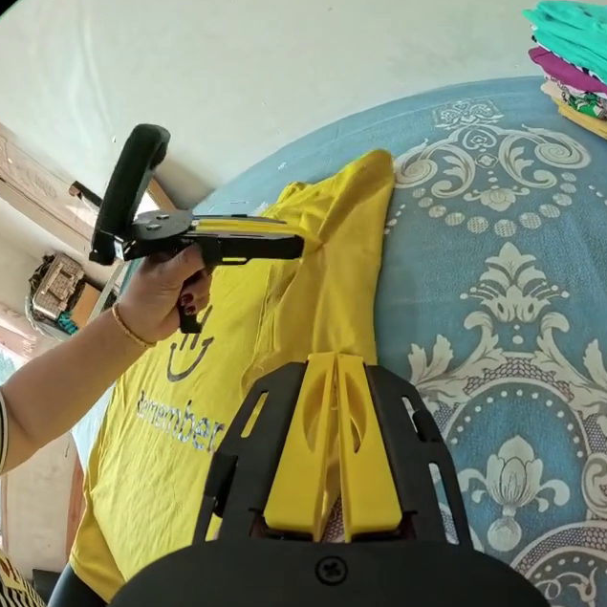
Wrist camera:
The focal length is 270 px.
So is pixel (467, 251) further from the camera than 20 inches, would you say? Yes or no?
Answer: no
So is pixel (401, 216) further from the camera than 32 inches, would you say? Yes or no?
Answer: no
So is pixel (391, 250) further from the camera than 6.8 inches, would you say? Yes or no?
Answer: yes
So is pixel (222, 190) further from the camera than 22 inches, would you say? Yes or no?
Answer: yes
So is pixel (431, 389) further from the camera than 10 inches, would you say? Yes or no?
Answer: no
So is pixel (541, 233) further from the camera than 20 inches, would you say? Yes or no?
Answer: no
